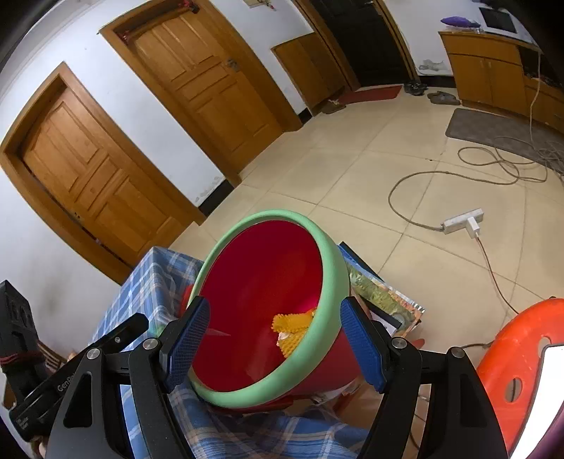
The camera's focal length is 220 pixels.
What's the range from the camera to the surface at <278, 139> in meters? 2.10 meters
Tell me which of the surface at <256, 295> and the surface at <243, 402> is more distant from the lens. the surface at <256, 295>
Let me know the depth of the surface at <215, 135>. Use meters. 1.80 meters
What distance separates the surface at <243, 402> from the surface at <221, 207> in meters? 1.74 meters
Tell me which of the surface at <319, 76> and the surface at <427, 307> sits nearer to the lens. the surface at <427, 307>
